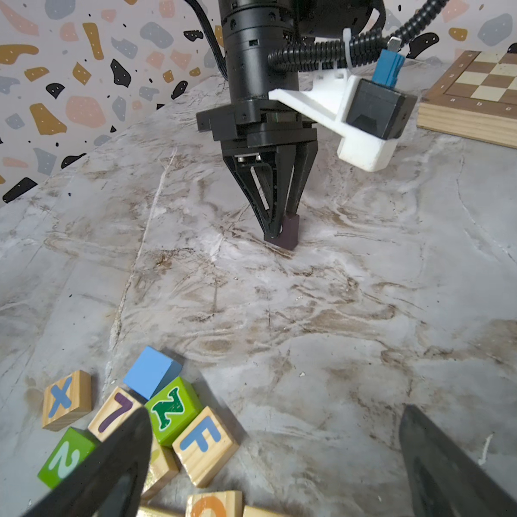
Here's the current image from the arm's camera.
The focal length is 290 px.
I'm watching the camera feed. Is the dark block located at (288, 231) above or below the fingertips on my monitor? above
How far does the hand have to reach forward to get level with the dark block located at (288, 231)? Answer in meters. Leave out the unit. 0.184
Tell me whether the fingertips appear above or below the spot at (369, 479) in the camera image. above
